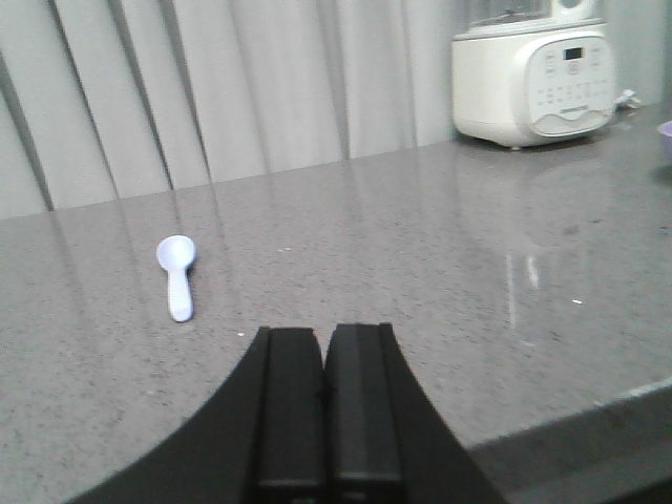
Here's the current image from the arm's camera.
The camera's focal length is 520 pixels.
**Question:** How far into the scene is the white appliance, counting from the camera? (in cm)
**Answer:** 72 cm.

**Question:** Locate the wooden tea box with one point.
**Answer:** No wooden tea box in view.

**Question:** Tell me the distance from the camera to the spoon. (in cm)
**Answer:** 46 cm.

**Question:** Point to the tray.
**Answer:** Not found.

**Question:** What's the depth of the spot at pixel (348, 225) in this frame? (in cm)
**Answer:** 58 cm.

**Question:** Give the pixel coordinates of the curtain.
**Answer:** (243, 84)

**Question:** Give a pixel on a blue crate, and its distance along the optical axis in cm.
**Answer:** Blue crate not visible.

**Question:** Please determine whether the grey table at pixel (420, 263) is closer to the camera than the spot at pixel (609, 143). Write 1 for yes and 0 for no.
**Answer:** 1

